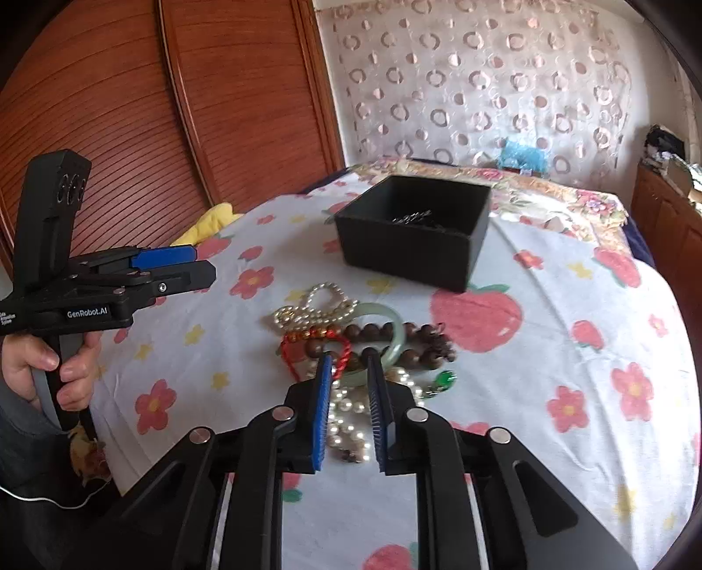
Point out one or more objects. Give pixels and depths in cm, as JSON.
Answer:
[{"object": "wooden sliding doors", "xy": [175, 110], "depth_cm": 59.7}, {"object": "black open box", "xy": [408, 258], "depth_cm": 22.7}]

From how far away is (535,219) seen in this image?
0.747 m

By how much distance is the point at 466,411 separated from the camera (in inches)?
5.67

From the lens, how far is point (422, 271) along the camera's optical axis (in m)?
0.227

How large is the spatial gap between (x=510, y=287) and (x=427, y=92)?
2.019m

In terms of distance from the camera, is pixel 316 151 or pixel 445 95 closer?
pixel 316 151

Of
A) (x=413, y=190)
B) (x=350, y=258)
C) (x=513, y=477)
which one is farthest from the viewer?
(x=413, y=190)

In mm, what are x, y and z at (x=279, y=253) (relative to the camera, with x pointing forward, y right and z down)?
(322, -87, -52)

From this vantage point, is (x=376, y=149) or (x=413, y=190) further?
(x=376, y=149)

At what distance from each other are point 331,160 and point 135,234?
104.5cm

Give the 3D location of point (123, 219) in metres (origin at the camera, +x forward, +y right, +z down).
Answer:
(0.585, -0.690, -0.233)

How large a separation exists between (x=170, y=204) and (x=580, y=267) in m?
1.021

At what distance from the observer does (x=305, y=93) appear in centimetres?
101.0

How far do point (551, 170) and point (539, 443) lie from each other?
81.77 inches

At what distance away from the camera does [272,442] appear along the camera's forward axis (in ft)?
0.205

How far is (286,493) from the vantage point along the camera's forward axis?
123 millimetres

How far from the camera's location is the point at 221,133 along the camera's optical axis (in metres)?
0.755

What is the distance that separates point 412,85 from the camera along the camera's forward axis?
152.1 centimetres
